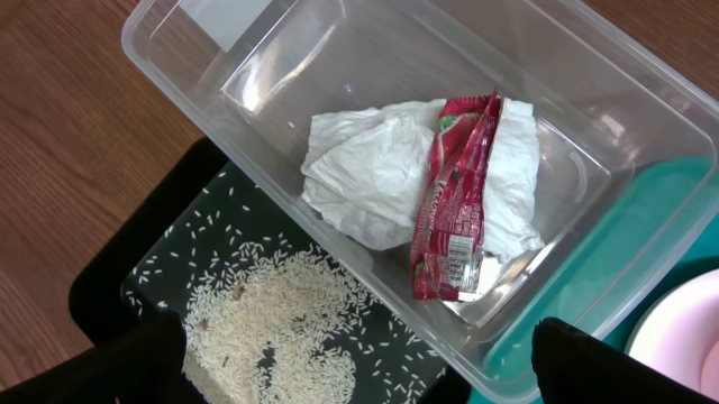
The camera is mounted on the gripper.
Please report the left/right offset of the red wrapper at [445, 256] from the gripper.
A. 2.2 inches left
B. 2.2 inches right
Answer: B
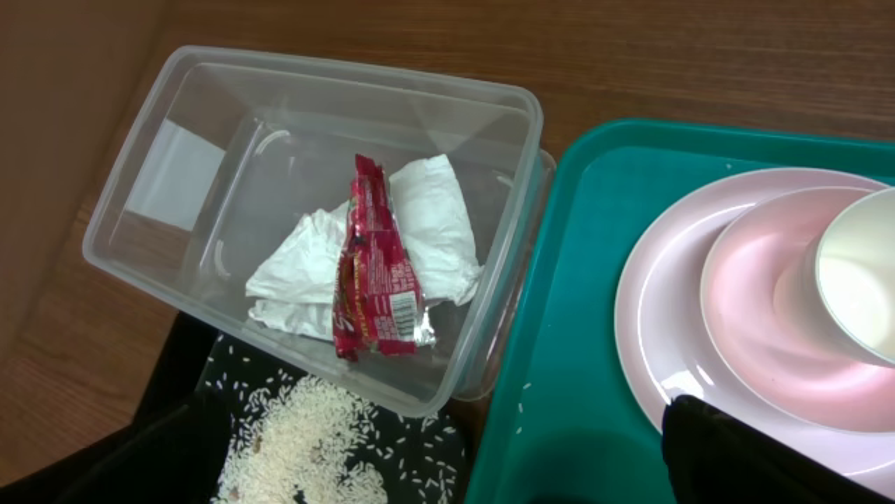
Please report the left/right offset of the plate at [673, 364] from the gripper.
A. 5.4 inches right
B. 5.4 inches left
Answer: A
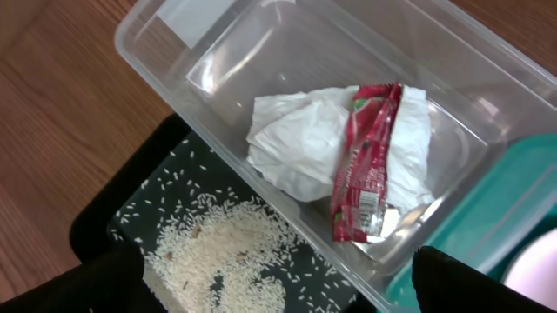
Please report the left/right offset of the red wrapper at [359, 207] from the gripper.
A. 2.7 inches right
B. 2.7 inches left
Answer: A
